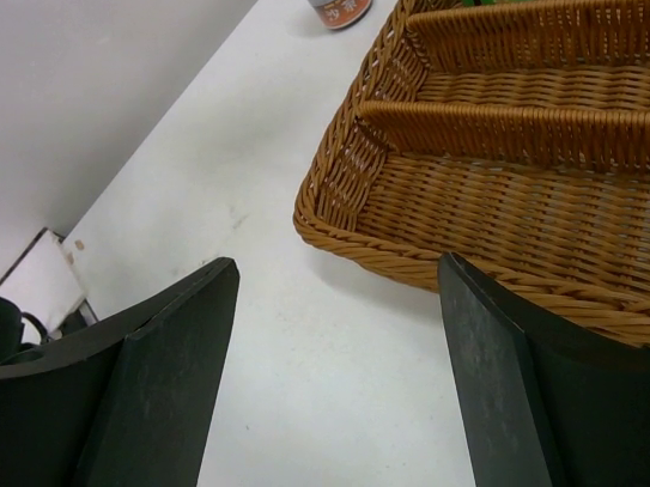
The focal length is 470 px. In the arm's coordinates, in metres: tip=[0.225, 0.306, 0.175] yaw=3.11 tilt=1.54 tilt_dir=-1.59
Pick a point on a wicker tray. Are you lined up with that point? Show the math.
Wicker tray: pixel (615, 247)
Spot straight below the gripper: (487, 388)
Offset right in the image ≈ 0.084 m
Offset up in the image ≈ 0.059 m
Image right, in the arm's axes = (cos(yaw), sin(yaw)) = (cos(3.11), sin(3.11)) = (-1.000, 0.032)
Image up, in the arm's axes = (-sin(yaw), cos(yaw)) = (-0.032, -1.000)
Move = offset right × image right + offset up × image up = 0.084 × (-1.000, 0.032) + 0.059 × (-0.032, -1.000) = (-0.086, -0.056) m
Target = tip + move = (0.225, 0.306) + (-0.086, -0.056) = (0.139, 0.250) m
Length of the move = √((-0.086)² + (-0.056)²) = 0.103 m
Lined up (within 0.02 m)? 0.103 ≥ 0.02, so no
